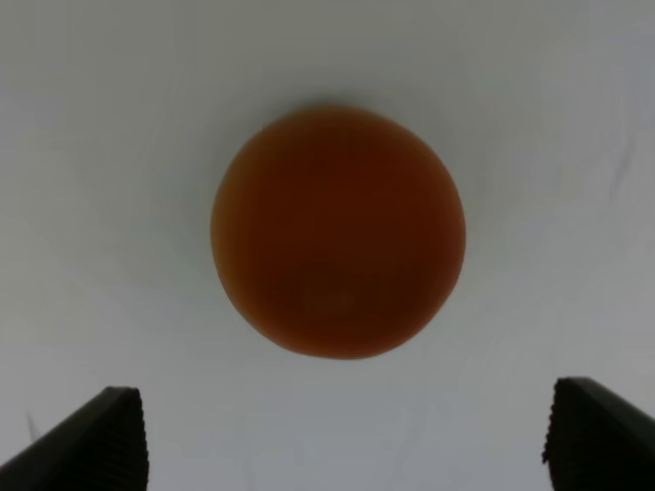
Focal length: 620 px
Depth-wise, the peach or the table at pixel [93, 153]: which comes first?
peach
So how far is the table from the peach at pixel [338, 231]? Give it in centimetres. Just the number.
7.7
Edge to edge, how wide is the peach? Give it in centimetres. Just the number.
6.4
